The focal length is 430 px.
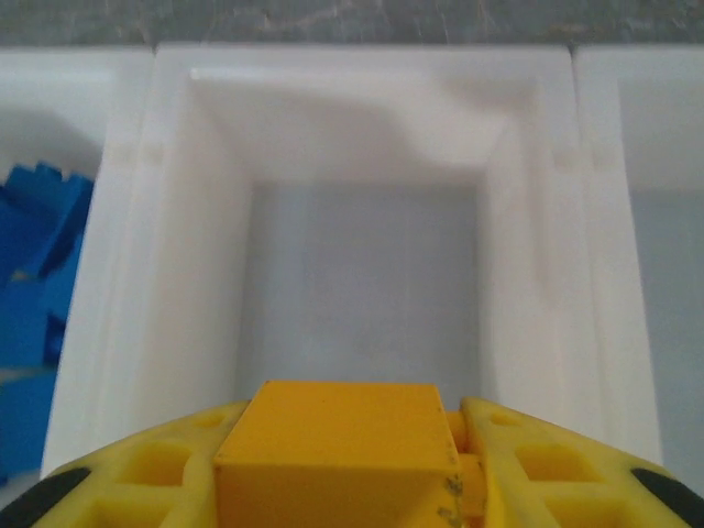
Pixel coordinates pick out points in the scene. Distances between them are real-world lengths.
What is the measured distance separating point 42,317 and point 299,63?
0.422ft

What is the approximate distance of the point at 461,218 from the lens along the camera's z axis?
189 mm

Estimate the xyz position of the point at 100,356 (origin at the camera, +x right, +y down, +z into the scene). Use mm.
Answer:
(-63, 24, 105)

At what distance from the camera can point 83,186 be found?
0.17 meters

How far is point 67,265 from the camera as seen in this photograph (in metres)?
0.14

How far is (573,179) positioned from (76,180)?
0.18 meters

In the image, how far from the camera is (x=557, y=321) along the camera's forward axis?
104 mm

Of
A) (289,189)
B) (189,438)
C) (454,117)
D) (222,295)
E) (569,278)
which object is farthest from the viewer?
(289,189)

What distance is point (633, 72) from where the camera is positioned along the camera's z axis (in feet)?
0.38

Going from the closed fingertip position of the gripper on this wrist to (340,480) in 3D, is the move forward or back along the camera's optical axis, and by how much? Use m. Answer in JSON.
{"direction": "back", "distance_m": 0.032}

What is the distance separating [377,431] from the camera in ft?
0.23

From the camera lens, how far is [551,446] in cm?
7.1

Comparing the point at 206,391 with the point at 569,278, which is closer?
the point at 569,278

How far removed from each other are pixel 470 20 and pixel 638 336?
0.18m

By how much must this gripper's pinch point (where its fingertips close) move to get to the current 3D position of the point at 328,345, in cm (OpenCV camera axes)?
(-1.2, 0.0, 8.6)

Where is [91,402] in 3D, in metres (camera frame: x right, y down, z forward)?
(-0.064, 0.034, 0.103)

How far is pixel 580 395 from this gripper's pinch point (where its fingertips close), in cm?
5.2

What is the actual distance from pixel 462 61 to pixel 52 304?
0.492 ft

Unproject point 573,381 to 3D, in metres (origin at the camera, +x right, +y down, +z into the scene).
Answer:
(0.051, 0.028, 0.100)

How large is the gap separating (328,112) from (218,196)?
1.90 inches

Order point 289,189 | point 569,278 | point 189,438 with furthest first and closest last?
point 289,189 > point 569,278 > point 189,438

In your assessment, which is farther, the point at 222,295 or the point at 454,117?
the point at 222,295

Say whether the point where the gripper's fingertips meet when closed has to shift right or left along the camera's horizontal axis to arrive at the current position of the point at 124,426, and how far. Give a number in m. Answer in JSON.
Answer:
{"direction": "left", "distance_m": 0.055}

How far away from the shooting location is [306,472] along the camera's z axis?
6.1 centimetres

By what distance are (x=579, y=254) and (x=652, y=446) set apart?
46 mm

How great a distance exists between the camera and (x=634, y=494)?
58 mm
